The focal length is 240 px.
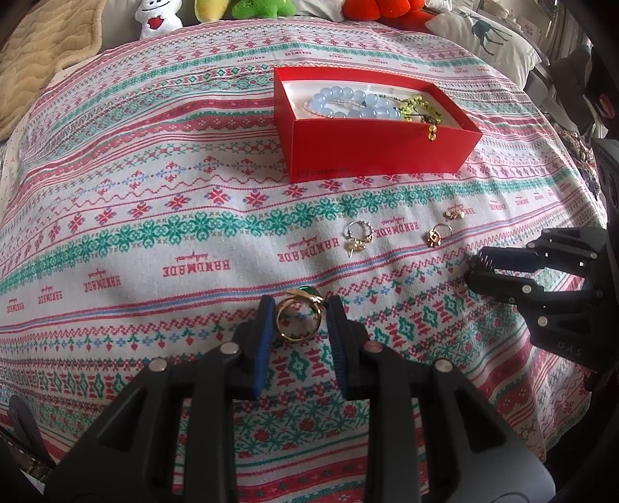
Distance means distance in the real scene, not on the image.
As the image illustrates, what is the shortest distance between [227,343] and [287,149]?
140 millimetres

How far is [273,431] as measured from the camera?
89 mm

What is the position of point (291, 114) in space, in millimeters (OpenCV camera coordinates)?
(-5, -83, 135)

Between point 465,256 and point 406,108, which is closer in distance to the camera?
point 465,256

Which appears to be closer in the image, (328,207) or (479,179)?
(328,207)

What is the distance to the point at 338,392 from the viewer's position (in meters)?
0.10

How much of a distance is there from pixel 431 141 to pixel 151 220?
207 millimetres

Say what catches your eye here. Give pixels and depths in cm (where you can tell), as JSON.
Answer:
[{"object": "gold ring", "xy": [298, 317]}, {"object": "gold charm", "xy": [357, 236], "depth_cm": 16.0}, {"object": "patterned cloth", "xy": [154, 216], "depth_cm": 13.6}]

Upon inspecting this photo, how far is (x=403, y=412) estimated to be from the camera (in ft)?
0.16

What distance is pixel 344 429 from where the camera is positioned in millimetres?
92

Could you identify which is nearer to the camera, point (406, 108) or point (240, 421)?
point (240, 421)

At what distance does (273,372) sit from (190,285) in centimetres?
6.7

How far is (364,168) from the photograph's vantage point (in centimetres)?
18.0

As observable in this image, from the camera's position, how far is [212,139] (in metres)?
0.19

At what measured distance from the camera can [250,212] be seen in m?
0.16

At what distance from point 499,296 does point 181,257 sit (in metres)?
0.21

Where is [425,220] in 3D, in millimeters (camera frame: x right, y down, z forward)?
(102, -20, 174)

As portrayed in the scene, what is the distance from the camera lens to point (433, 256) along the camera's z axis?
15.8 centimetres
